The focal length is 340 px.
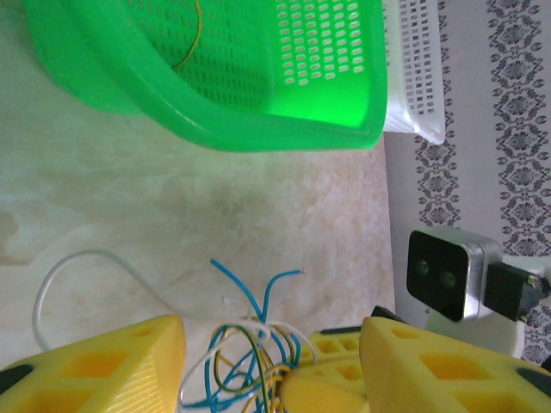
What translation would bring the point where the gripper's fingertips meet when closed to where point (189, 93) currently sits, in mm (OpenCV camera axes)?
(-26, -70, 11)

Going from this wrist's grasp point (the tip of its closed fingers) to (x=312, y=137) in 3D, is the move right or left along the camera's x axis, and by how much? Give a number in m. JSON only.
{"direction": "right", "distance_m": 0.020}

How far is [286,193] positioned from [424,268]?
0.17 metres

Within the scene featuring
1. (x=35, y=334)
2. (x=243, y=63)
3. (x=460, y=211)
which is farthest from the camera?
(x=460, y=211)

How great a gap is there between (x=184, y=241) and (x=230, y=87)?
0.12 m

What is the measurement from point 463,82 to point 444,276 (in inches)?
22.42

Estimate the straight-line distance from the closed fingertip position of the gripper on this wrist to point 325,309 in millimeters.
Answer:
307

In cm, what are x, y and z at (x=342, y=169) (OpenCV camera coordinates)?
(9.5, -5.2, 44.4)

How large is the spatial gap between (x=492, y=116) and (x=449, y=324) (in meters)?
0.54

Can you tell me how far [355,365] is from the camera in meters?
0.15

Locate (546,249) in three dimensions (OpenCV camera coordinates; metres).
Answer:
(0.451, 0.065, 0.546)

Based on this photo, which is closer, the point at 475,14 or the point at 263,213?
the point at 263,213

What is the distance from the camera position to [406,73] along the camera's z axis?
1.702 ft

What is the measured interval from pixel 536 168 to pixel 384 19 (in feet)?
1.42

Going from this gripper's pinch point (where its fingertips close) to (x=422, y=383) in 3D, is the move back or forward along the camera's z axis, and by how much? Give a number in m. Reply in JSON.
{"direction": "back", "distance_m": 0.034}

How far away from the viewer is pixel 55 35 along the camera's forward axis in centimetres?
13.4

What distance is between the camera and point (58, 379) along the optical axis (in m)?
0.06

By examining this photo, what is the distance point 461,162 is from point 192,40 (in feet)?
1.82

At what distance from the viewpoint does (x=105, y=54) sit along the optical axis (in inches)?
3.35

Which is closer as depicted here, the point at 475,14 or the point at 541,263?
the point at 541,263

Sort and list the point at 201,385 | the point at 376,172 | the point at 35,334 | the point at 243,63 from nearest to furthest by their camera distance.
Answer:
1. the point at 35,334
2. the point at 201,385
3. the point at 243,63
4. the point at 376,172

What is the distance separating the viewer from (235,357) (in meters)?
0.26

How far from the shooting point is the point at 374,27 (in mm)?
274

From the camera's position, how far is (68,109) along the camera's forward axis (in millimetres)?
166

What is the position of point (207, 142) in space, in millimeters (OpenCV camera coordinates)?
(-21, -23, 115)

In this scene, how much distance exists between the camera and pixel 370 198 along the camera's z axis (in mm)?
531

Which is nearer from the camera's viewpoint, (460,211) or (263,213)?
(263,213)
